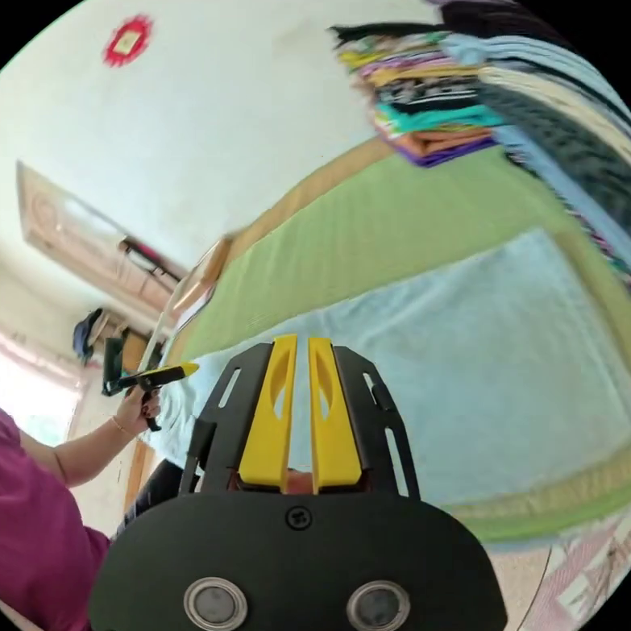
The spot at column 439, row 242 is at a depth of 30.4 cm.
The spot at column 198, row 170 sits 84.7 cm from the camera.
Taking depth into account, the spot at column 395, row 207 and the spot at column 172, row 222 are 121.4 cm apart.
The camera's distance to the spot at column 285, row 318 comes out to 45.3 cm.
The depth at the spot at column 428, row 486 is 15.3 cm.
Looking at the spot at column 317, row 203 and the spot at column 172, row 222, the camera sits closer to the spot at column 317, row 203.
A straight line from the spot at column 198, row 170 to the spot at column 439, row 242 would be 105.5 cm long.
